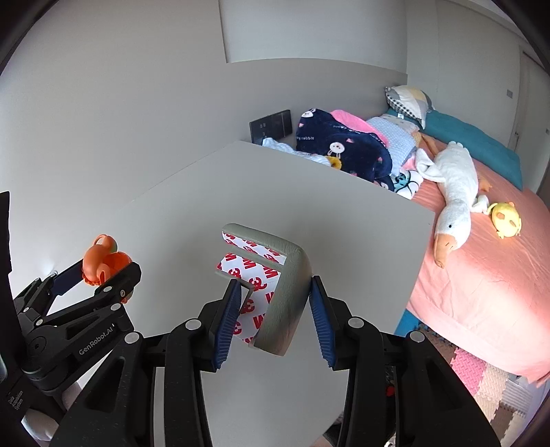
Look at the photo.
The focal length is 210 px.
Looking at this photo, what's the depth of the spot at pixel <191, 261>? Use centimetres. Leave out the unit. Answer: 25.9
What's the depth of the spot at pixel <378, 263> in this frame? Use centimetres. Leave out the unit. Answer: 23.3
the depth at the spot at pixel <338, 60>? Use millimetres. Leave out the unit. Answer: 663
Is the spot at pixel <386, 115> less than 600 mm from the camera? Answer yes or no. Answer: no
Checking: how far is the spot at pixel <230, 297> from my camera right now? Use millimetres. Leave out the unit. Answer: 97
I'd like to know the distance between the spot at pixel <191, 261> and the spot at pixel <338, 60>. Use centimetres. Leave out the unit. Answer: 96.1
